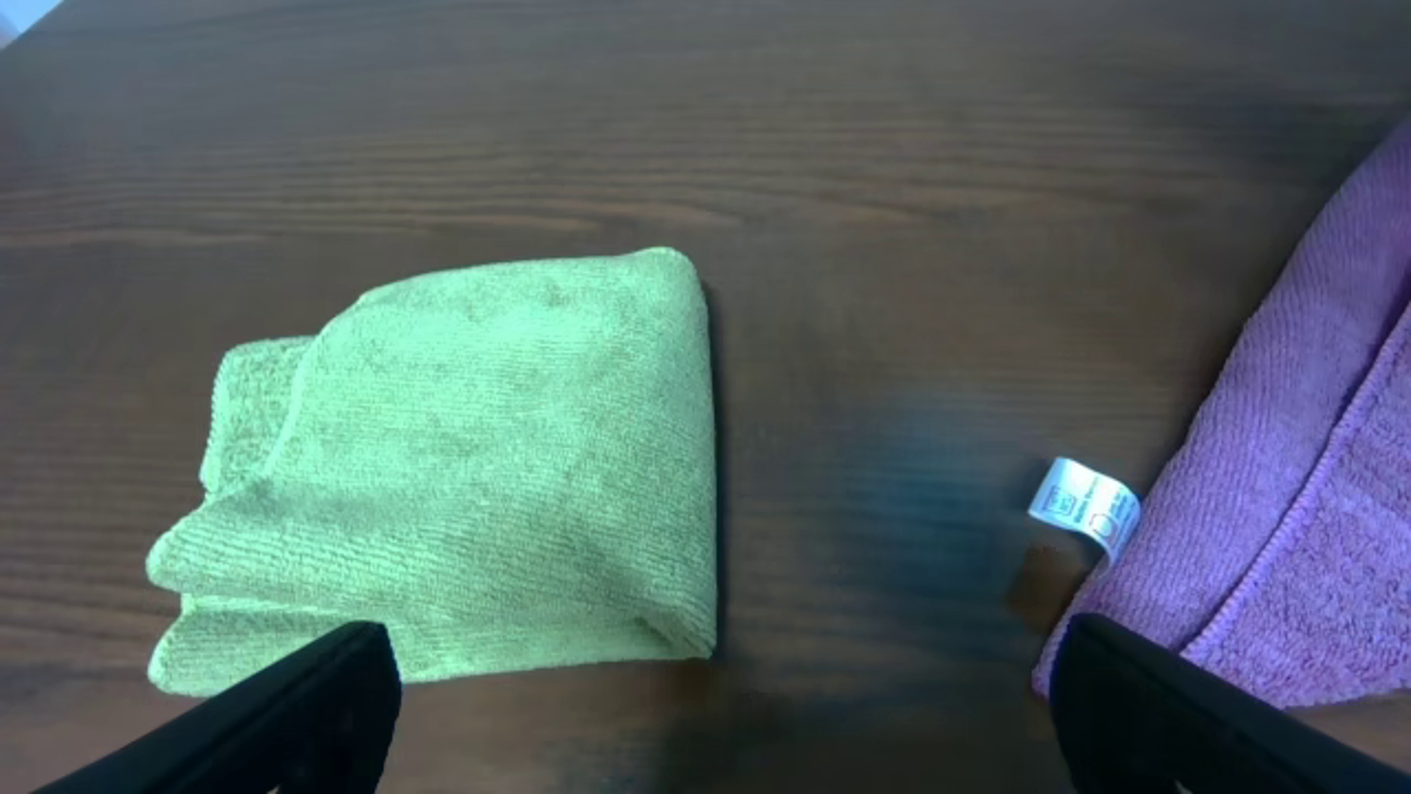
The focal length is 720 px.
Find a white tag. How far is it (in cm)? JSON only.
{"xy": [1085, 503], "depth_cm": 18.3}
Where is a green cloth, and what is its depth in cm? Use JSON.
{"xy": [457, 466], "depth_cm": 19.3}
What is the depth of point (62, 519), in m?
0.244
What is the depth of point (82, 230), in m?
0.343
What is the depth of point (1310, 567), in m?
0.186
